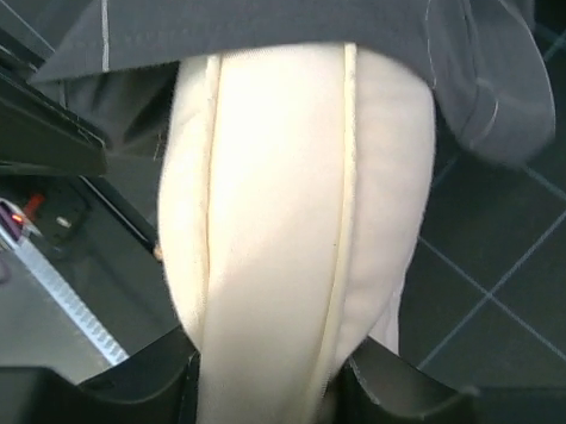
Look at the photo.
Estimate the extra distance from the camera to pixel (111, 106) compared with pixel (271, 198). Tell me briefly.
Close to 3.6 centimetres.
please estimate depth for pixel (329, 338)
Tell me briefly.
I'd estimate 9.0 centimetres.
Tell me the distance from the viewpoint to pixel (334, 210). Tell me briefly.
It's 9.6 centimetres away.
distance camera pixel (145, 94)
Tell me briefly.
Looks like 13.3 centimetres.
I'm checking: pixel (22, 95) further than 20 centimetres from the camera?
no
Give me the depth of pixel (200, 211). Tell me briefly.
Roughly 9.8 centimetres from the viewpoint.
